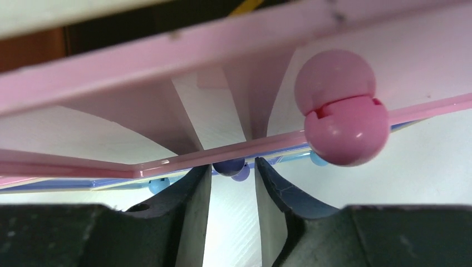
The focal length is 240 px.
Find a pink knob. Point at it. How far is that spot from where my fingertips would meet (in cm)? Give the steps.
Where the fingertips would meet: at (232, 161), depth ≈ 15.0 cm
Pink knob: at (346, 119), depth ≈ 5.6 cm
Ahead = object depth - fingertip depth = 5.6 - 15.0 = -9.4 cm
Right of the fingertips ≈ 2.7 cm
Down from the fingertips ≈ -2.0 cm
Total distance = √(ahead² + right² + down²) = √((-9.4)² + 2.7² + (-2.0)²) = 10.0 cm
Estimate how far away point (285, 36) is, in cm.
4.1
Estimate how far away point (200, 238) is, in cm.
11.2
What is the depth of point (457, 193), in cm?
22.9
